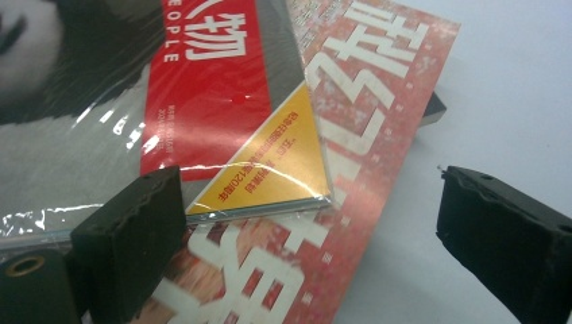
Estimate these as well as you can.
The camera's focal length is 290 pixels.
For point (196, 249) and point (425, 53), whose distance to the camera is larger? point (425, 53)
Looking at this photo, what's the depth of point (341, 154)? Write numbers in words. four inches
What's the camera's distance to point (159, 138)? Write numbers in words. four inches
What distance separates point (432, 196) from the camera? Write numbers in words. five inches
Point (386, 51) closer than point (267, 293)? no
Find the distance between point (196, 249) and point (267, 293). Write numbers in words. one inch
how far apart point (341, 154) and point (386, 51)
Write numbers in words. two inches
